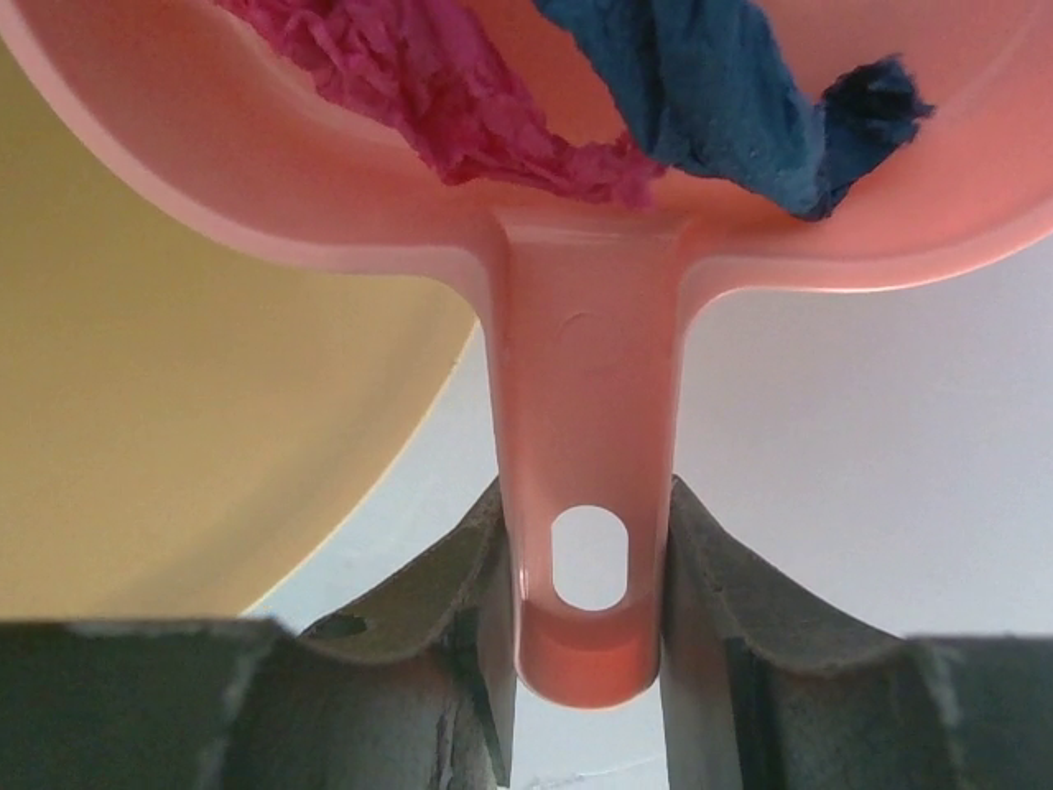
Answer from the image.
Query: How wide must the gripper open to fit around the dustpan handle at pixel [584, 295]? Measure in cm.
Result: 2.5 centimetres.
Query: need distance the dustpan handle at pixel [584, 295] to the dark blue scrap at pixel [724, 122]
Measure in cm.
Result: 2.7 centimetres.
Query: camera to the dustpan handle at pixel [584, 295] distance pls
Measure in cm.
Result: 9.4 centimetres.
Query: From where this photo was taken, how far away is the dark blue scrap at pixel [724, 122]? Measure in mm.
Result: 84 millimetres.
